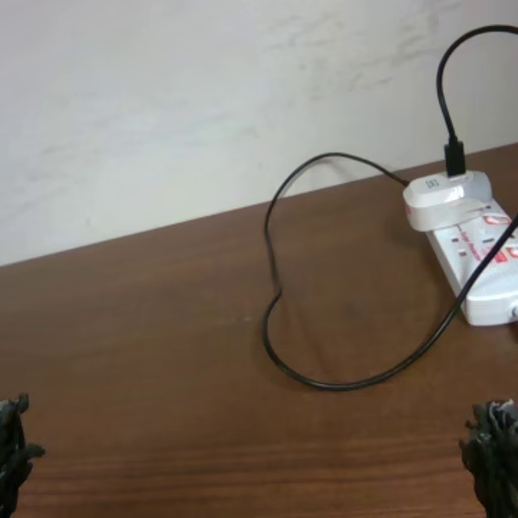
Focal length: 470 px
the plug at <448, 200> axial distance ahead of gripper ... 0.299 m
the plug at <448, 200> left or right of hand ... right
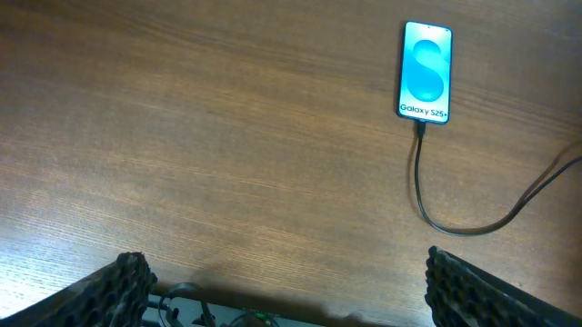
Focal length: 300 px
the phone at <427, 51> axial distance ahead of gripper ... 0.396 m
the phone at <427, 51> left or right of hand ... right
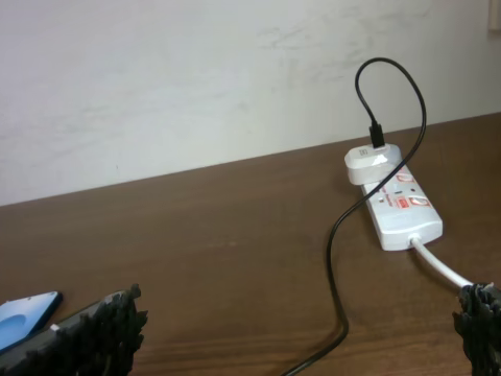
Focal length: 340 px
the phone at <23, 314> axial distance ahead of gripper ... 0.198 m
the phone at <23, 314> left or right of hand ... left
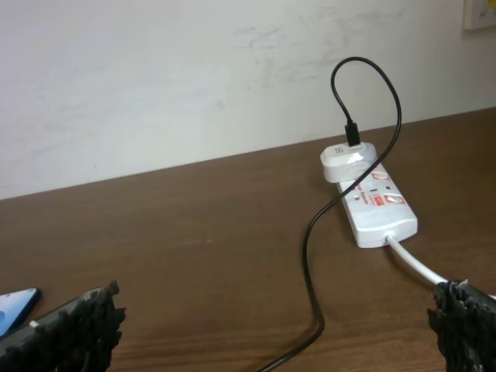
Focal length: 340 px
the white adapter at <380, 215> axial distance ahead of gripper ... 0.235 m
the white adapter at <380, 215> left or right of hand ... right
